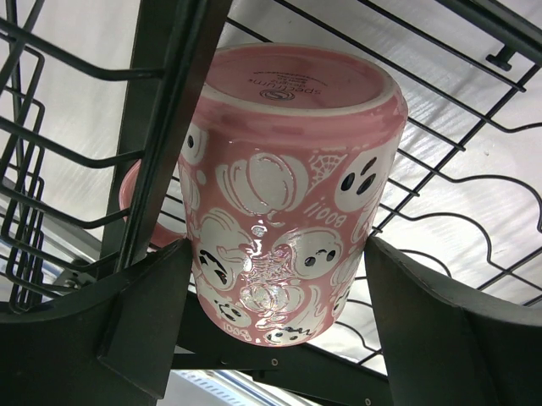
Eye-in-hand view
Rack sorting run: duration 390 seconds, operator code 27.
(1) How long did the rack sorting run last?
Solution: 390 seconds
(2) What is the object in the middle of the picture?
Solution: It is a pink ceramic mug with white Halloween designs, turned upside down.
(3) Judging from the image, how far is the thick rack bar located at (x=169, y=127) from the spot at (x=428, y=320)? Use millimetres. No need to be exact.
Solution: roughly 78 mm
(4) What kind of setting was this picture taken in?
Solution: It was taken at a black wire rack with a pale surface behind it.
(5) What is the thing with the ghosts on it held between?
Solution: Two black gripper fingers
